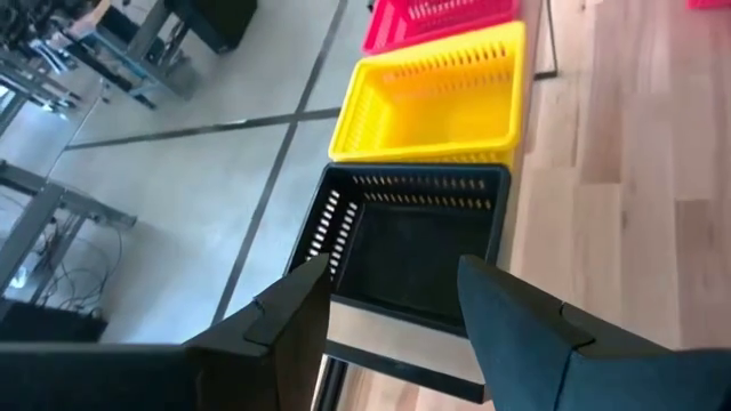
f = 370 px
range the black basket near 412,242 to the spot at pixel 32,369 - 0.28 m
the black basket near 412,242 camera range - 0.30 m
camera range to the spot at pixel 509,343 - 0.08 m
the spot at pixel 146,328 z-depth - 2.01 m
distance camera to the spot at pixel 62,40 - 2.55 m
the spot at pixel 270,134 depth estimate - 2.25 m
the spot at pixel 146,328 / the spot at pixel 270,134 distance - 1.29 m
